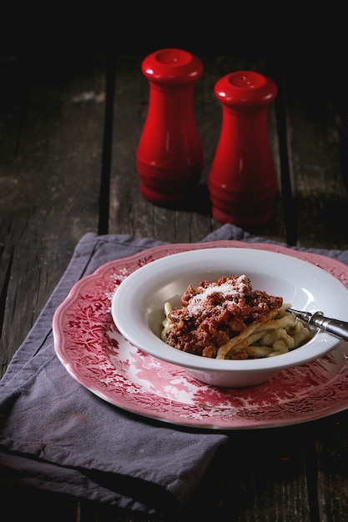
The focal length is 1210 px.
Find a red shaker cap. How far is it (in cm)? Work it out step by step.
Position in the image: (245, 89)
Opposite edges: (214, 88), (277, 90)
Size in pixels = sqrt((277 - 214)^2 + (90 - 88)^2) = 63 px
True size: about 6.0 cm
Distance = focal length * true size / size in pixels = 1210 * 6.0 / 63 = 115.2 cm
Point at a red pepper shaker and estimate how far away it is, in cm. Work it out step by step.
Position in the image: (169, 128)
Opposite edges: (168, 203), (173, 50)
Size in pixels = sqrt((173 - 168)^2 + (203 - 50)^2) = 153 px
True size: about 15.5 cm
Distance = focal length * true size / size in pixels = 1210 * 15.5 / 153 = 122.6 cm
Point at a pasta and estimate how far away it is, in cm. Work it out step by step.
Position in the image: (233, 321)
Opposite edges: (164, 314), (310, 331)
Size in pixels = sqrt((310 - 164)^2 + (331 - 314)^2) = 147 px
True size: about 11.7 cm
Distance = focal length * true size / size in pixels = 1210 * 11.7 / 147 = 96.3 cm
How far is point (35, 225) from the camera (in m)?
1.238
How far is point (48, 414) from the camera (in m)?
0.940
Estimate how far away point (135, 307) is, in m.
0.982
